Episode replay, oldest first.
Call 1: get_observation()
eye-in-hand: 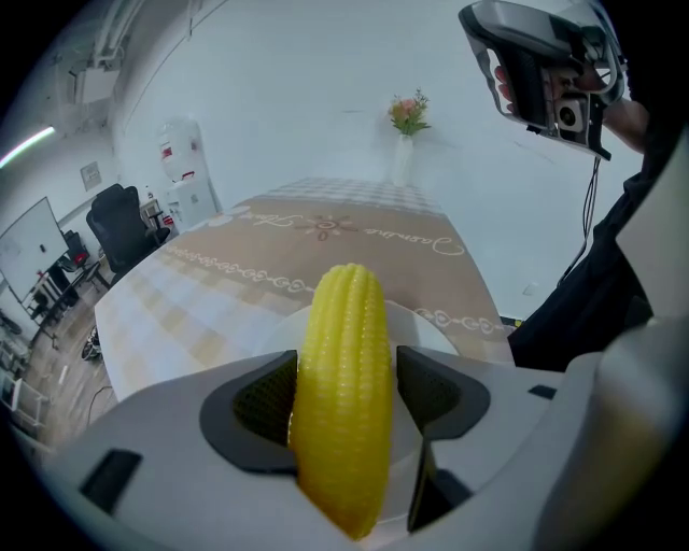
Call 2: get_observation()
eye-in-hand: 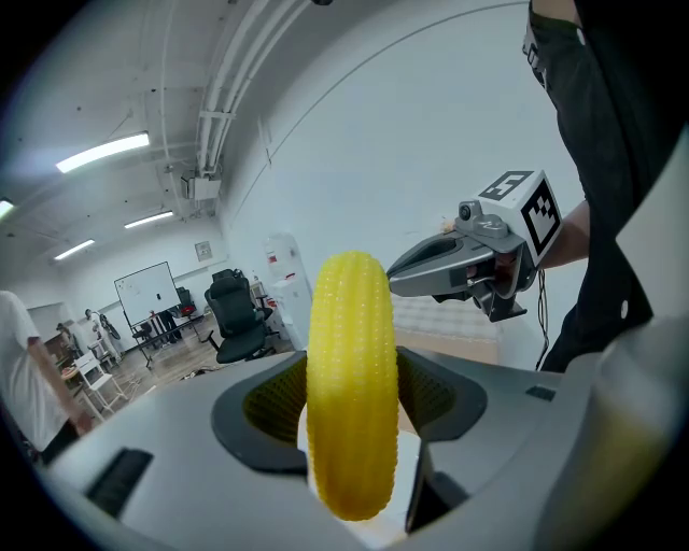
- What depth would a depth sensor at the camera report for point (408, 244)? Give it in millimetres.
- ~820 mm
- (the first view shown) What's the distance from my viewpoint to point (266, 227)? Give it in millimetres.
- ~299 mm
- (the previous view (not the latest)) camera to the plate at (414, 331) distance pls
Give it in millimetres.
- ~132 mm
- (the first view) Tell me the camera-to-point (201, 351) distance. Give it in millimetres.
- ~112 mm
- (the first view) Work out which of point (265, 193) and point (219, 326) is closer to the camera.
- point (219, 326)
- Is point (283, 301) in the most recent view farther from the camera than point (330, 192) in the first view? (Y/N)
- Y
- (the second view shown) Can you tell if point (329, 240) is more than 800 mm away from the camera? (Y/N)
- Y
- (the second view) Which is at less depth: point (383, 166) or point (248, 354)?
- point (383, 166)
